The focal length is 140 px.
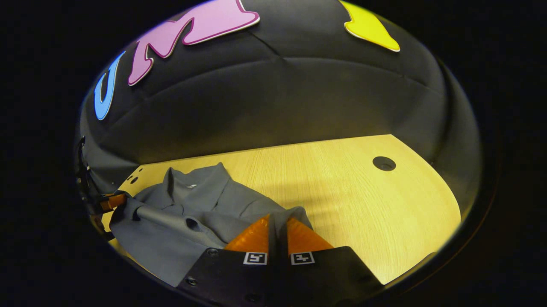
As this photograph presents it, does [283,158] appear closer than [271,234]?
No

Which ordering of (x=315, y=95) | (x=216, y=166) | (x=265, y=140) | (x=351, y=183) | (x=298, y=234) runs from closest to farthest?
(x=298, y=234)
(x=351, y=183)
(x=315, y=95)
(x=216, y=166)
(x=265, y=140)

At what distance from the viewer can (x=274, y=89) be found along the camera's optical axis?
0.754ft

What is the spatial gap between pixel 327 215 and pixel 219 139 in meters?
0.30

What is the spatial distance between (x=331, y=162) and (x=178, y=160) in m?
0.46

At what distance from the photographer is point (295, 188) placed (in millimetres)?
214

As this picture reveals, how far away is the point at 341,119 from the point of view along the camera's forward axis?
279mm

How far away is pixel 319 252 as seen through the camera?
6.3 cm

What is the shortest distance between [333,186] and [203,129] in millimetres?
311

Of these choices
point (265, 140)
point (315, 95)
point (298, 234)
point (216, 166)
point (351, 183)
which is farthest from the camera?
point (265, 140)

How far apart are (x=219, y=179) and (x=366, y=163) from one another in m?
0.29

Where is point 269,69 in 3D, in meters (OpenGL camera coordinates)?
(-0.007, 0.178, -0.197)

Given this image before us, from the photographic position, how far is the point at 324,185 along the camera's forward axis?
20.3 cm

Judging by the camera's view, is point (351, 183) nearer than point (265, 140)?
Yes

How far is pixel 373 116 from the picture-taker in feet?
0.87

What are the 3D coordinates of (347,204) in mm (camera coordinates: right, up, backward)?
(102, -75, -160)

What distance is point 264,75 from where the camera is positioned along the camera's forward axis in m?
0.21

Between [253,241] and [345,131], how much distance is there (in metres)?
0.33

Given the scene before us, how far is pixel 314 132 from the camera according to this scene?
12.20 inches

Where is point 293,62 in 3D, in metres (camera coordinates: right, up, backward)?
(0.035, 0.190, -0.186)

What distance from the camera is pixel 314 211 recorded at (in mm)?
167

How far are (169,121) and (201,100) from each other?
126mm

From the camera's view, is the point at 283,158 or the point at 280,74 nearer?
the point at 280,74
